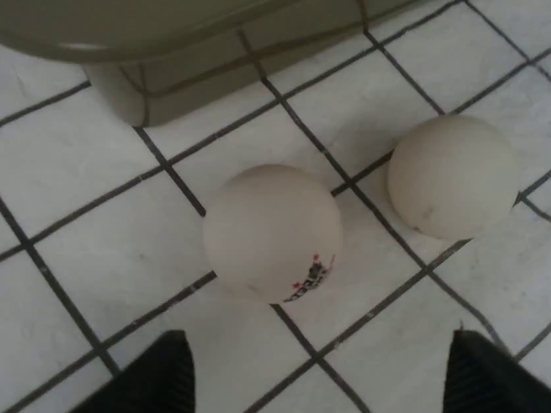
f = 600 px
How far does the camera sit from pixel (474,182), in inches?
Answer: approximately 6.7 in
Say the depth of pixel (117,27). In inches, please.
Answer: approximately 4.4 in
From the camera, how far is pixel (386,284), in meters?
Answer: approximately 0.184 m
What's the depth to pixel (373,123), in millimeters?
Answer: approximately 213 mm
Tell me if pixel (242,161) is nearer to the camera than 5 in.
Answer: nope
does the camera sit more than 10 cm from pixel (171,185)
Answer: yep
